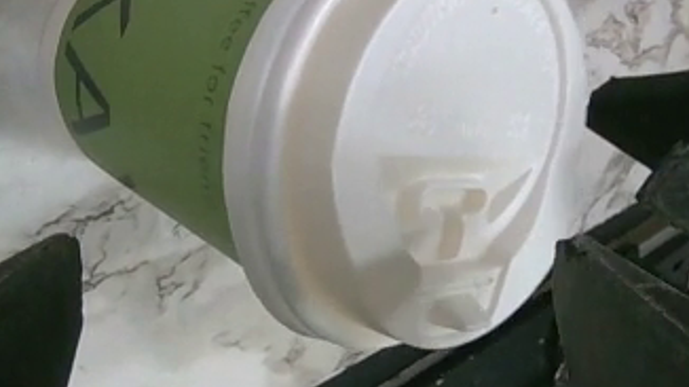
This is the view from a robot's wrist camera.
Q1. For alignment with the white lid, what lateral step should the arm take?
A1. About 1.5 centimeters to the right.

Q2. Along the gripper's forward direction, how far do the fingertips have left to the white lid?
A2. 1.2 centimeters forward.

